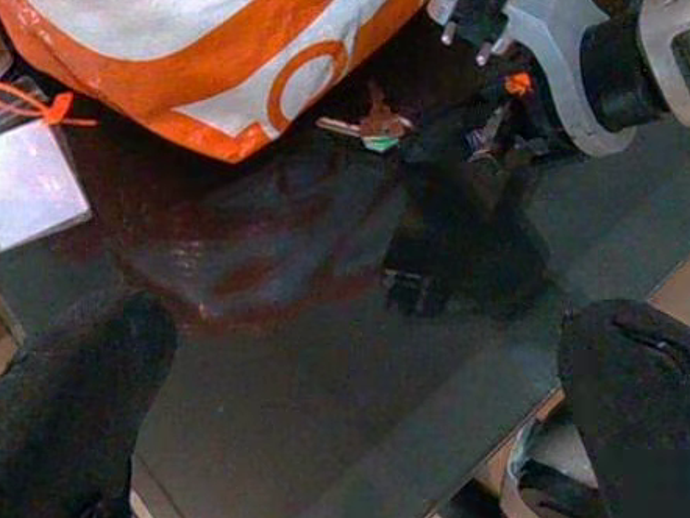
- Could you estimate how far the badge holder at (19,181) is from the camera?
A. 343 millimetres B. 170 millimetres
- A.
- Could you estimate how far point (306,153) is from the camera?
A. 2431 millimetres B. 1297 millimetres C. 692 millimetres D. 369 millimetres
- D.
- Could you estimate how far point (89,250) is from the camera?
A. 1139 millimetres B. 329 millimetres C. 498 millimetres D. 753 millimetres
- B.
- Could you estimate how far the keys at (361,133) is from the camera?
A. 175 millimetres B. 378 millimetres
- B.
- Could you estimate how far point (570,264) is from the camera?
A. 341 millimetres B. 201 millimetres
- A.
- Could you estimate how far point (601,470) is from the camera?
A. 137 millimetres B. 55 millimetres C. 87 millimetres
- C.
